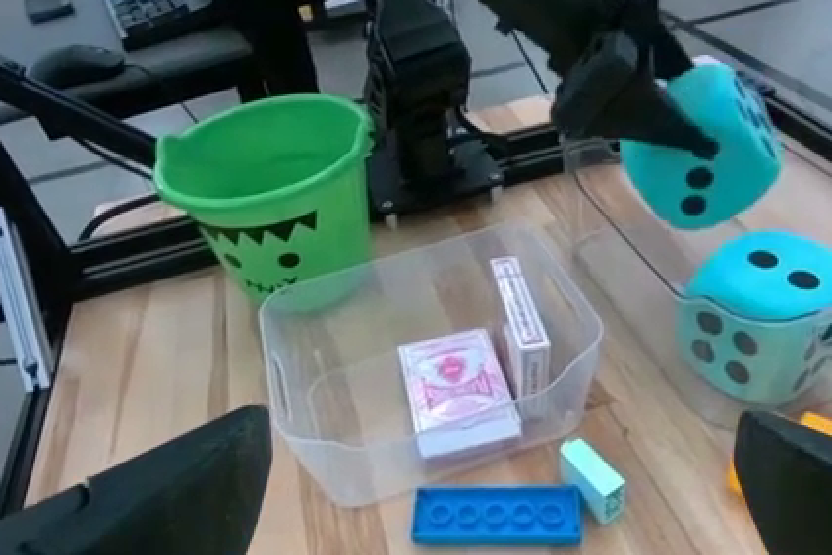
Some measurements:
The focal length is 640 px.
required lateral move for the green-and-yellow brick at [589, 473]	right
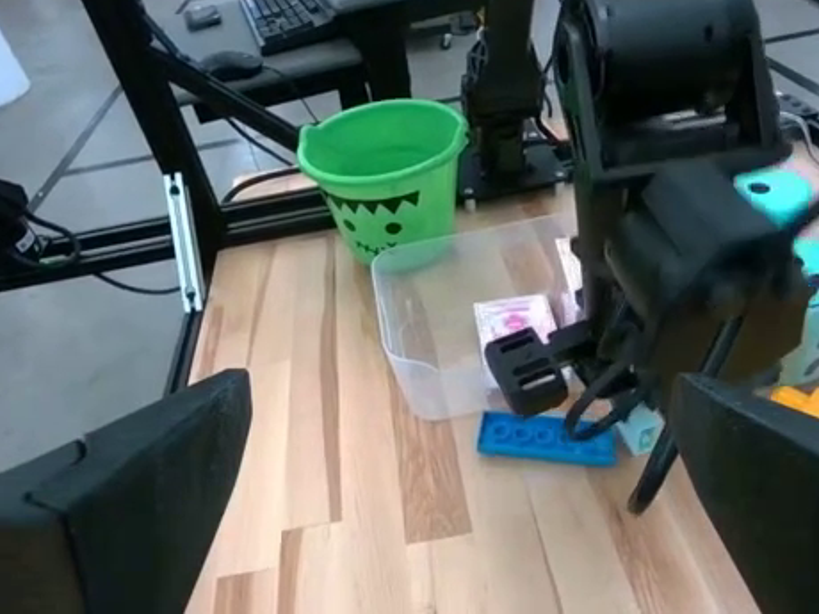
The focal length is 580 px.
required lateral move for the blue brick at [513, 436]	right
